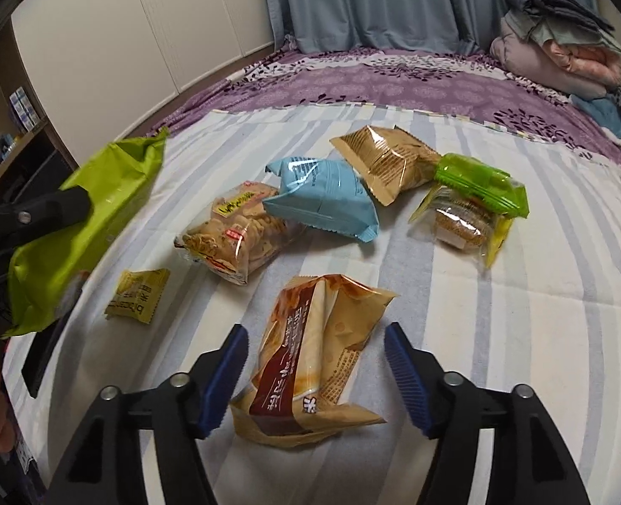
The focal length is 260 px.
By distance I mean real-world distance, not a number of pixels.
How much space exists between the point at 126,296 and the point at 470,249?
0.904 ft

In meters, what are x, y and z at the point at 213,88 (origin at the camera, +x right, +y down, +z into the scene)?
(-0.385, -0.650, 0.839)

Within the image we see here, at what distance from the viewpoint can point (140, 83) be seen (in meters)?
0.564

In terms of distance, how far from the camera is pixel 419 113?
1.519 feet

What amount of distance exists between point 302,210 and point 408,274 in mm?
78

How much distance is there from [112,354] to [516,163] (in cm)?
45.9

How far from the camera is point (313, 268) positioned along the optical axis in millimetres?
179

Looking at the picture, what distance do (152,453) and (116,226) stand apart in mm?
146

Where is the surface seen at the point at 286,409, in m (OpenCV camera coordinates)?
(-0.010, 0.062, 0.091)

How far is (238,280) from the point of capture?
6.49 inches

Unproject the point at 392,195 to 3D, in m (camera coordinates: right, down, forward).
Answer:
(0.056, -0.040, 0.172)

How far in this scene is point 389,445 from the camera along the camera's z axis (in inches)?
3.90

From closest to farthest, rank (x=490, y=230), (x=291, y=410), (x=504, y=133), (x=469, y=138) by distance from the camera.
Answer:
(x=291, y=410) → (x=490, y=230) → (x=469, y=138) → (x=504, y=133)

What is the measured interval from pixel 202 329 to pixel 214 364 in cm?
9.3

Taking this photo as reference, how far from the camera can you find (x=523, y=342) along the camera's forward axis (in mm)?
110

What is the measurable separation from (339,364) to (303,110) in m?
0.566

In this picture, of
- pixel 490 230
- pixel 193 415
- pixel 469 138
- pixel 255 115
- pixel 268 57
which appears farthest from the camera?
pixel 268 57

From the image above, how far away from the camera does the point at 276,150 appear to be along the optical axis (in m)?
0.319

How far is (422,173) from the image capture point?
0.618ft

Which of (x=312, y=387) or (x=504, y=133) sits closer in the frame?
(x=312, y=387)

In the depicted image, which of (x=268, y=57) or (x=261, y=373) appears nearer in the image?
(x=261, y=373)

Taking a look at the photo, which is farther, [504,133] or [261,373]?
[504,133]

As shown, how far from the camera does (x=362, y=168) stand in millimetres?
187
